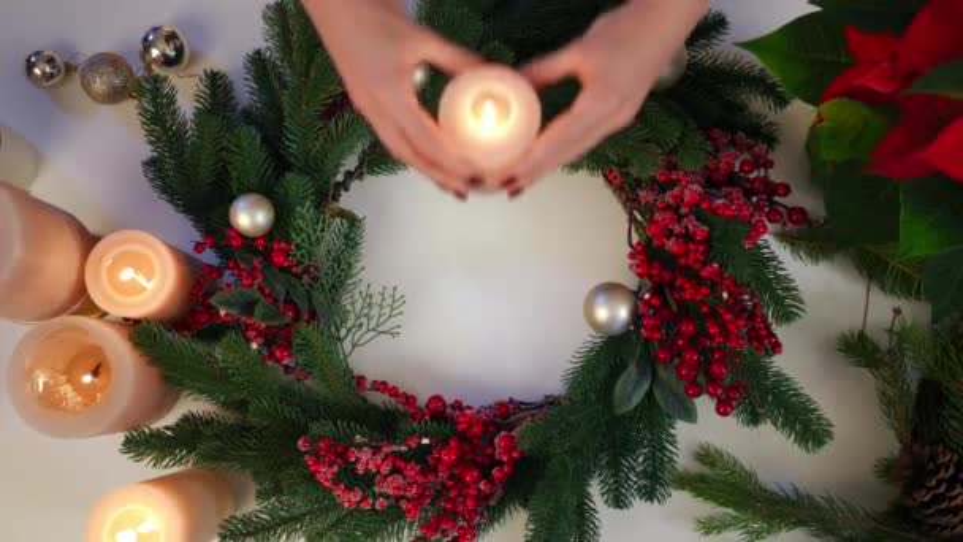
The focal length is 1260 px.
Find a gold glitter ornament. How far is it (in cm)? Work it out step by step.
Pixel: (106, 78)
Opposite edges: (81, 65), (132, 91)
Size in the image = sqrt((132 - 81)^2 + (91 - 65)^2) = 57 px
Physical size ≈ 4.6 cm
Distance = focal length * physical size / size in the image = 1260 * 4.6 / 57 = 101.7 cm
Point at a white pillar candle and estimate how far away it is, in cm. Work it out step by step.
Pixel: (491, 116)
Opposite edges: (466, 72), (515, 159)
Size in the image = sqrt((515 - 466)^2 + (159 - 72)^2) = 100 px
Physical size ≈ 5.4 cm
Distance = focal length * physical size / size in the image = 1260 * 5.4 / 100 = 68.0 cm
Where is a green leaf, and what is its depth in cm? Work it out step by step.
Pixel: (805, 54)
Opposite edges: (742, 46), (848, 49)
Size in the image = sqrt((848 - 742)^2 + (49 - 46)^2) = 106 px
Physical size ≈ 6.8 cm
Distance = focal length * physical size / size in the image = 1260 * 6.8 / 106 = 80.8 cm
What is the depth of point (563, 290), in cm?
99.6
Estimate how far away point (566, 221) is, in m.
1.003
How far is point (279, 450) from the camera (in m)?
0.949
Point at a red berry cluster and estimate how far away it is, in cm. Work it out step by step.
Pixel: (699, 282)
Opposite edges: (696, 396), (715, 130)
Size in the image = sqrt((715 - 696)^2 + (396 - 130)^2) = 267 px
Physical size ≈ 19.5 cm
Distance = focal length * physical size / size in the image = 1260 * 19.5 / 267 = 92.0 cm
